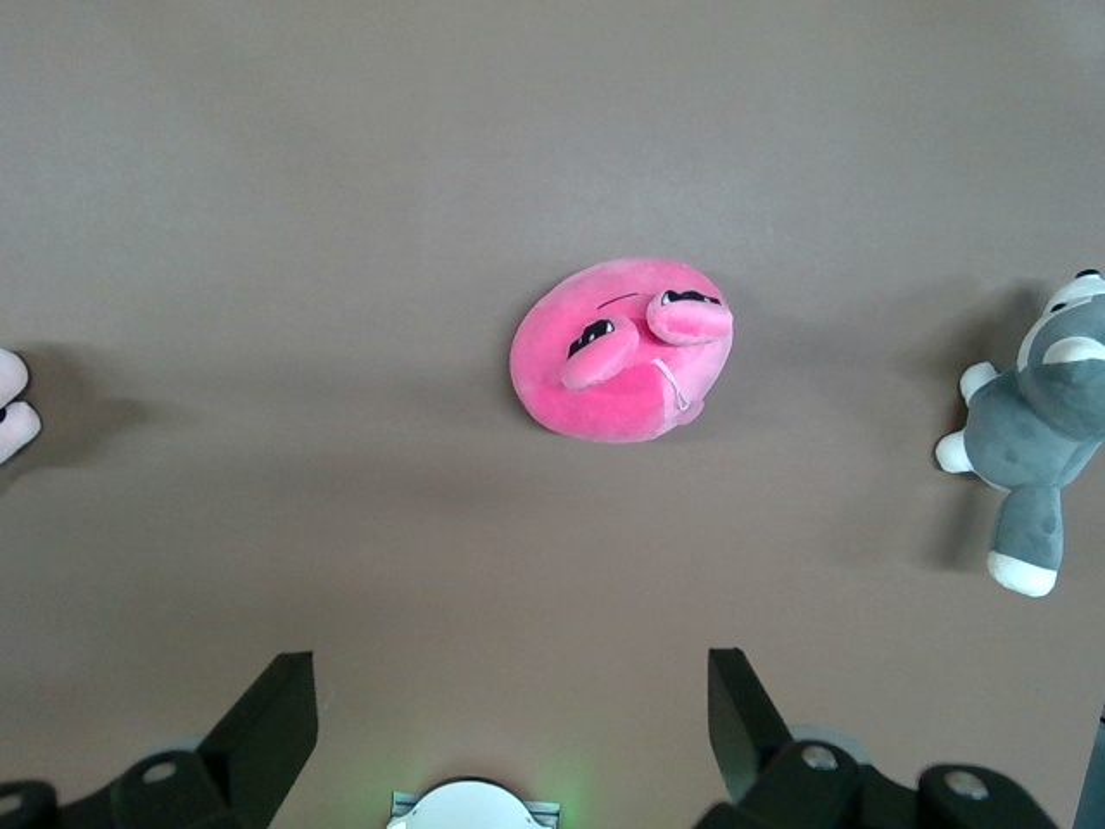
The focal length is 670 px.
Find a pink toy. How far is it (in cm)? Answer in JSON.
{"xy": [618, 353], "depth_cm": 45.2}
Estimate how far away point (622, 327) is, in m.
0.461
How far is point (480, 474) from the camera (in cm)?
66.3
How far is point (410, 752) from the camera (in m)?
0.721
